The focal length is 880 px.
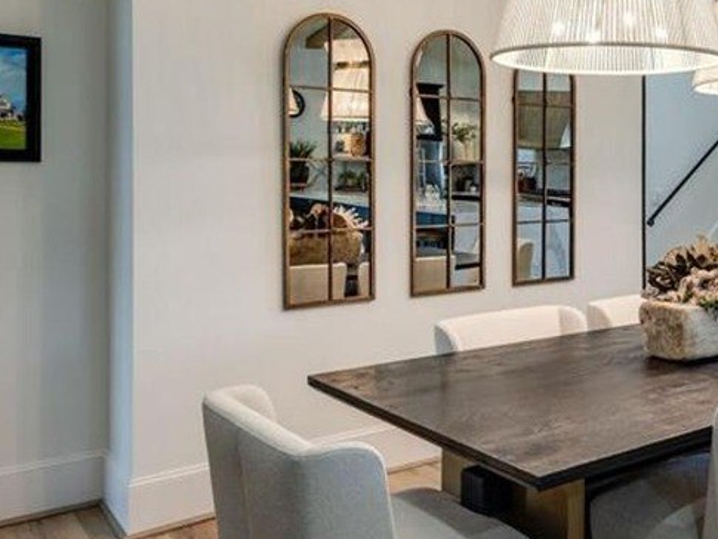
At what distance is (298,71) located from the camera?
11.7ft

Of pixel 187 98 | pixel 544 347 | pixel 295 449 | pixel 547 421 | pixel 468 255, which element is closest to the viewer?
pixel 295 449

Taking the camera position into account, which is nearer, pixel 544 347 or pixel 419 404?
pixel 419 404

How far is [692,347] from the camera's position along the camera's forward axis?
2404 mm

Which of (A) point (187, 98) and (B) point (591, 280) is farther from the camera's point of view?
(B) point (591, 280)

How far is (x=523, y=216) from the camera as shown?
4.15m

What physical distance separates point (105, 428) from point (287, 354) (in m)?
0.72

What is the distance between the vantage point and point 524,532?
2.10m

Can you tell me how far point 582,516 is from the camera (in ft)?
6.69

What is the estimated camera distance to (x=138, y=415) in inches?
135

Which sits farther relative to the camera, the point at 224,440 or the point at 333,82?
the point at 333,82

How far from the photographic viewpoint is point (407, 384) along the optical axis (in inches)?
91.6

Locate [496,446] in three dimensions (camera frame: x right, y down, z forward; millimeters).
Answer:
(279, 351, 1783)

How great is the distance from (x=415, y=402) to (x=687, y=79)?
568 centimetres

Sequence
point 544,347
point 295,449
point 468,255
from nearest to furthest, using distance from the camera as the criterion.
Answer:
point 295,449 < point 544,347 < point 468,255

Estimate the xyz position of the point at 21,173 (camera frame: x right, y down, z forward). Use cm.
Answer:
(-119, -36, 353)

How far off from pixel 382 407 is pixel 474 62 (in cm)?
227

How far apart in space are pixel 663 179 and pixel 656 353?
4732 millimetres

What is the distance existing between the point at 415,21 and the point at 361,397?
211 centimetres

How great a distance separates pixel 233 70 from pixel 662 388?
207cm

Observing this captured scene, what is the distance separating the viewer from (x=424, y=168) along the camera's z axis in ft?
12.7

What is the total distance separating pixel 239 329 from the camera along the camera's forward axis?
357cm

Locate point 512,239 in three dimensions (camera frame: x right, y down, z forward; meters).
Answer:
(0.73, -0.14, 4.13)
